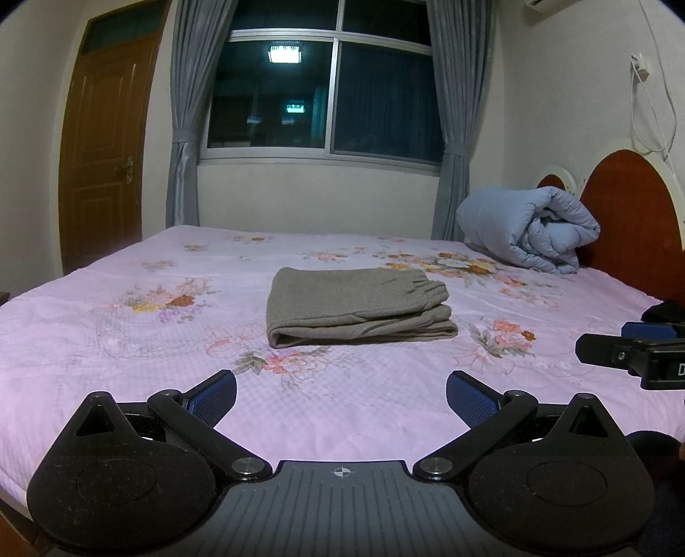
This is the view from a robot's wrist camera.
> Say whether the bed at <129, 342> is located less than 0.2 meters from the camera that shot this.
no
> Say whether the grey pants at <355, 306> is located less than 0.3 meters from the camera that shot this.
no
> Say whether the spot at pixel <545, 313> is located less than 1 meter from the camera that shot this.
yes
